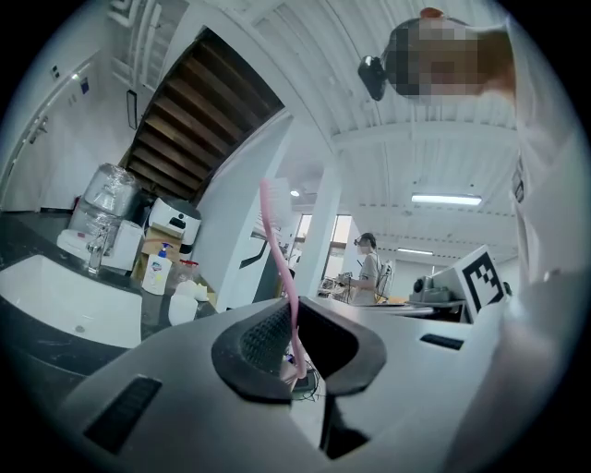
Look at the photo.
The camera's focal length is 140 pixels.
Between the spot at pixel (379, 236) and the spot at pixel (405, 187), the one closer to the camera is the spot at pixel (405, 187).
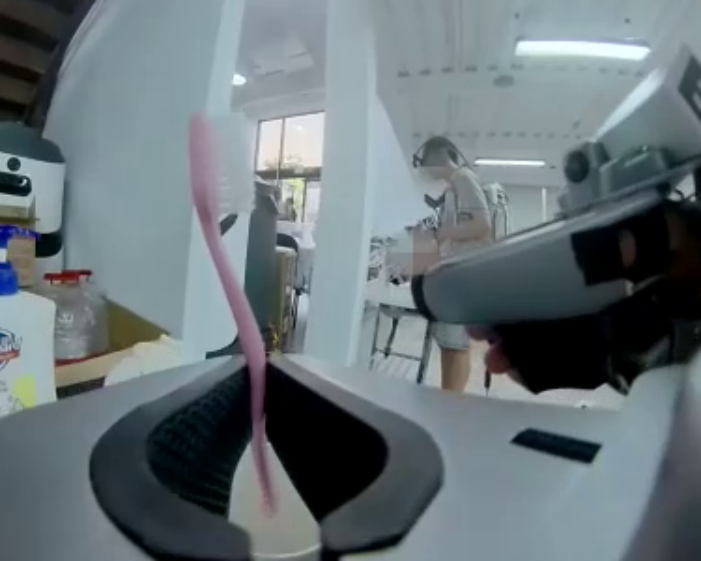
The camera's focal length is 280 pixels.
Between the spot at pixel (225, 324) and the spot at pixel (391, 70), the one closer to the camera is the spot at pixel (225, 324).
